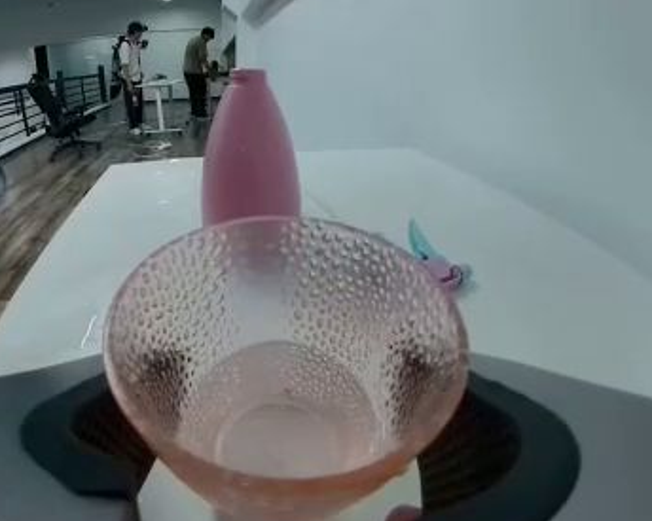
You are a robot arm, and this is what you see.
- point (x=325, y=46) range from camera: 40.1 inches
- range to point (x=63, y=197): 71.0 inches
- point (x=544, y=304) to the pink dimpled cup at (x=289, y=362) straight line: 9.0 inches
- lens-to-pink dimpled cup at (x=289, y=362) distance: 4.2 inches
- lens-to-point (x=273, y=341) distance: 4.0 inches
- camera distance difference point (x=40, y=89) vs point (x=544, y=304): 64.4 inches
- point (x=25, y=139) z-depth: 106.2 inches
